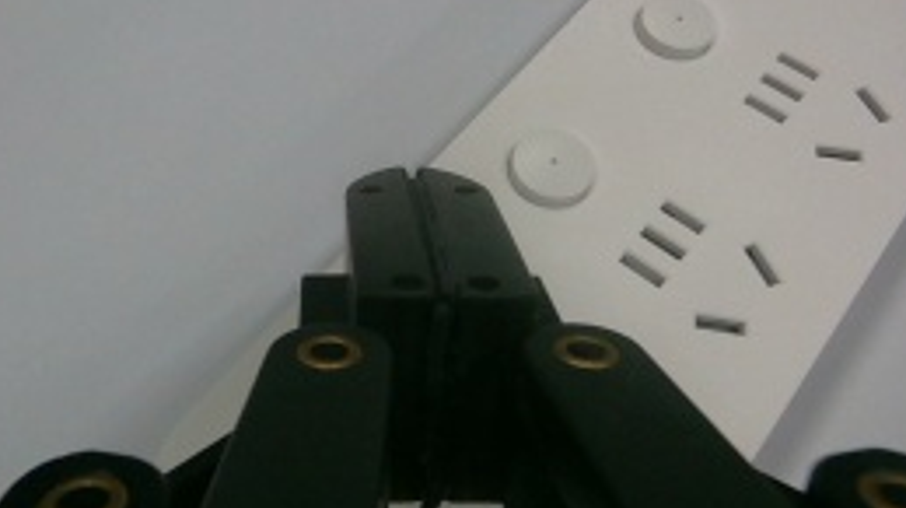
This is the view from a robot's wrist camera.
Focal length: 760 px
Is the power strip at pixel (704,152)'s pixel x-coordinate greater than half the image width? Yes
If a push sent the power strip sliding toward the round button at pixel (550,166), which direction would it head from the camera's viewpoint, left or right? Left
